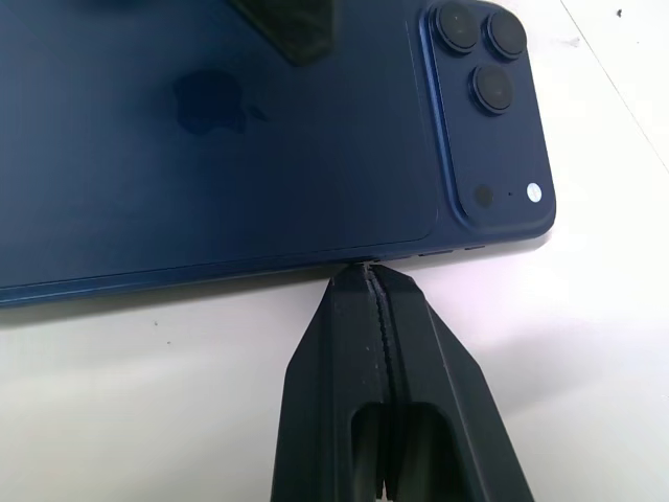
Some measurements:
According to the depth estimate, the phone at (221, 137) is 88 mm from the camera.
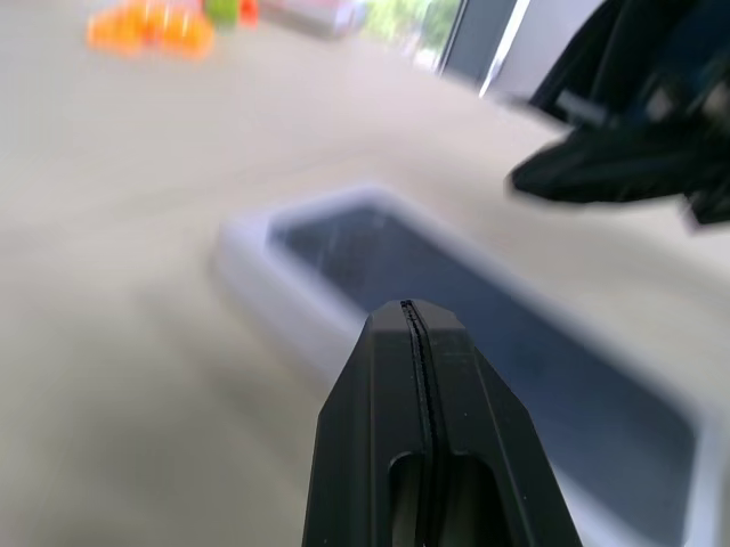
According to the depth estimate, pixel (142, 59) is 358 mm from the camera.
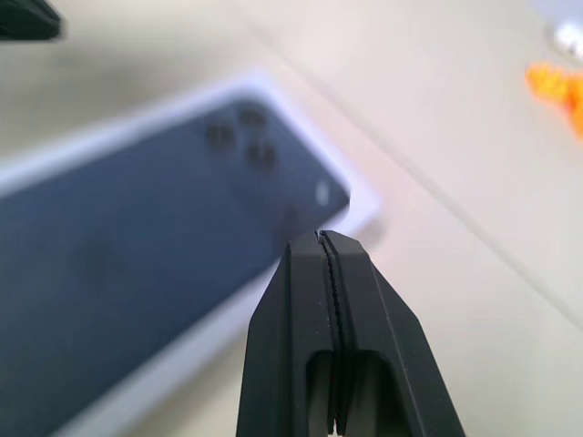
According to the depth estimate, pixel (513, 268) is 206 mm from the camera.
